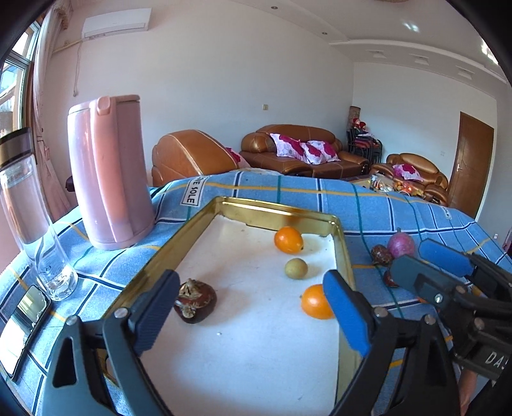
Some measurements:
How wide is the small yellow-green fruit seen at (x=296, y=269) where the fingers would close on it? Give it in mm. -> My estimate is 28 millimeters.
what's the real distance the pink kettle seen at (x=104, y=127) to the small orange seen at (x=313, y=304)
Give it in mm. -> I'd say 267 millimeters.
